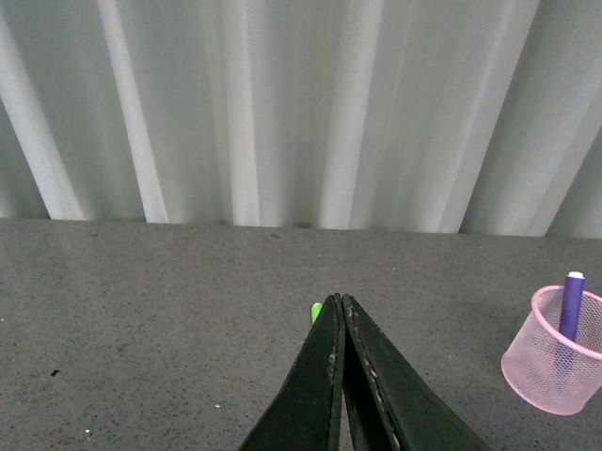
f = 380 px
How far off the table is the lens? 341 mm.
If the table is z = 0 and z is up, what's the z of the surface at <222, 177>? 76 mm.
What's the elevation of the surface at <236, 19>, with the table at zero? 306 mm.
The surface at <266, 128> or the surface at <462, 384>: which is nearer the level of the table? The surface at <462, 384>.
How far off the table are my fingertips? 268 mm.
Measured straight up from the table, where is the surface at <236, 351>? 0 mm.
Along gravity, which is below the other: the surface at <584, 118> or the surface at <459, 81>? The surface at <584, 118>.
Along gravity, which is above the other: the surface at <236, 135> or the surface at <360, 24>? The surface at <360, 24>.
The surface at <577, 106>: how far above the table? 227 mm.
